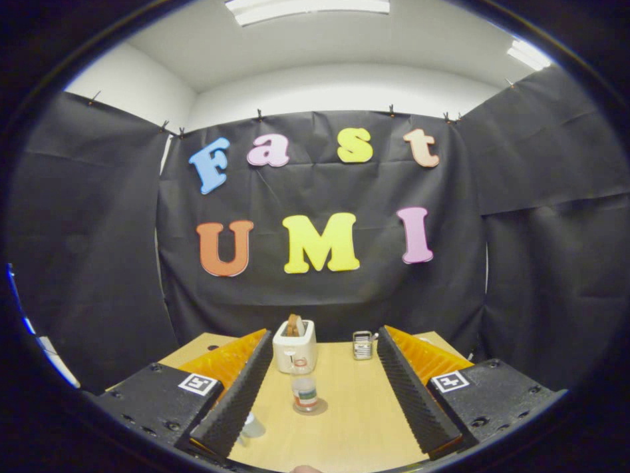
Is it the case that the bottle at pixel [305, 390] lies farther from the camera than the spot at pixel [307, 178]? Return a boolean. false
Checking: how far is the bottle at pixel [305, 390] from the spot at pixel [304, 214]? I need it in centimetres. I get 82.4 cm.
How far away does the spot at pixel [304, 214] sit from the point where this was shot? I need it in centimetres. 101.8 cm, roughly.
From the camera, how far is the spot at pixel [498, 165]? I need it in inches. Around 30.2 in.
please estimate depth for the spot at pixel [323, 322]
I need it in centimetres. 93.4 cm.
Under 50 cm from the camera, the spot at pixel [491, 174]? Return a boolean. false
